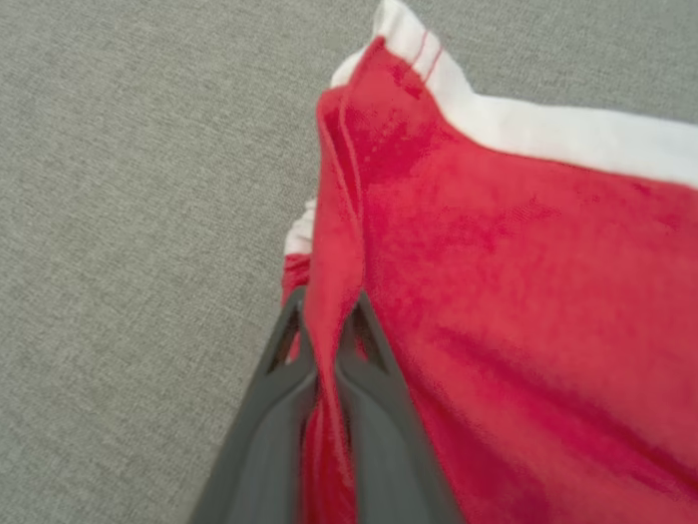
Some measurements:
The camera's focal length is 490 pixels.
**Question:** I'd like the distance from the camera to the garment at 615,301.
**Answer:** Estimated at 14.7 cm.

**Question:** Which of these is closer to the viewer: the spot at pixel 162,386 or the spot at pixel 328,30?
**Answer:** The spot at pixel 162,386 is the nearer one.

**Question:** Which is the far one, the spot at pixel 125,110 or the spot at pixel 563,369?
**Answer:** The spot at pixel 125,110 is the farther one.

